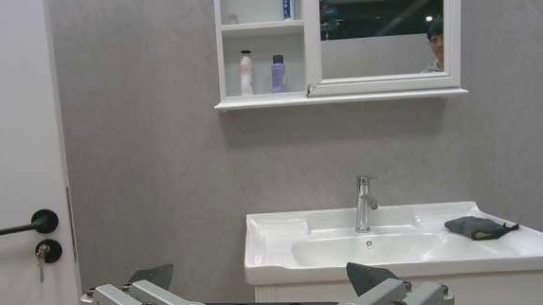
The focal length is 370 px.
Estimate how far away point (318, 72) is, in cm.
20.0
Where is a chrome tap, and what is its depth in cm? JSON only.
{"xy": [367, 203], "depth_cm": 20.3}
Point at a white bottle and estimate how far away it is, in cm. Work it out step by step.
Pixel: (246, 90)
Edge pixels: (245, 50), (247, 95)
Size in the image = √((247 - 245)² + (95 - 50)²) = 45 px
True size ≈ 2.5 cm
Distance = focal length · true size / size in the image = 370 · 2.5 / 45 = 20.6 cm
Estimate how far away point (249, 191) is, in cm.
21.3
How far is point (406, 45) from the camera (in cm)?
20.3
